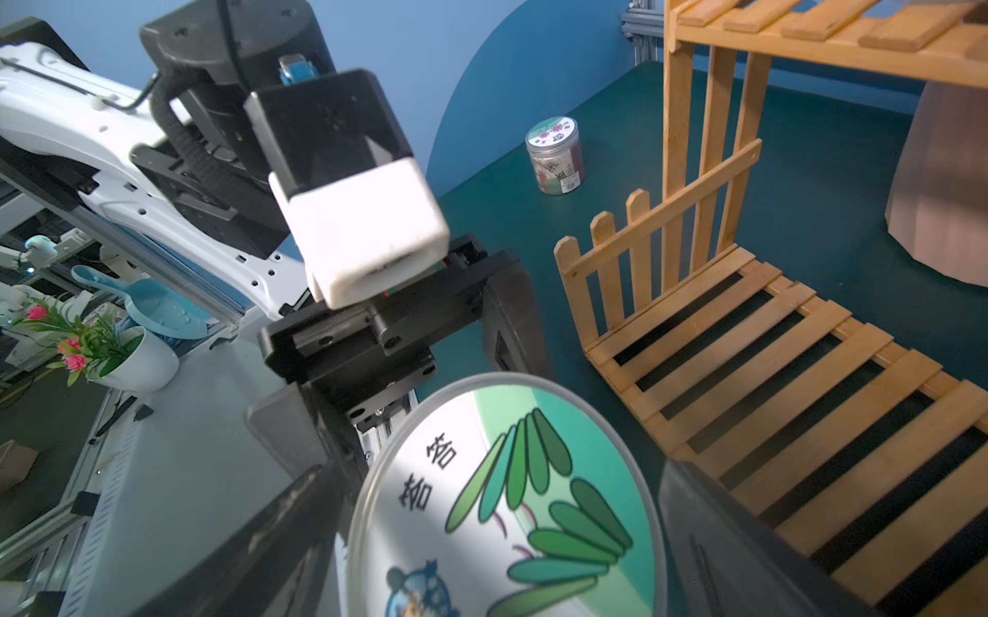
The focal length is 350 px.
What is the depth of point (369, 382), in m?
0.17
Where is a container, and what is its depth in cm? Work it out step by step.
Location: (553, 150)
Edges: (532, 163), (580, 149)
Apparent size = √((580 − 532)² + (163 − 149)²) = 50 px
Actual size ≈ 7.7 cm
Distance = focal length × actual size ÷ apparent size = 350 × 7.7 ÷ 50 = 53.9 cm
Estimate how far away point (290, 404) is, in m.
0.13
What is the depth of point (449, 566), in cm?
9.5
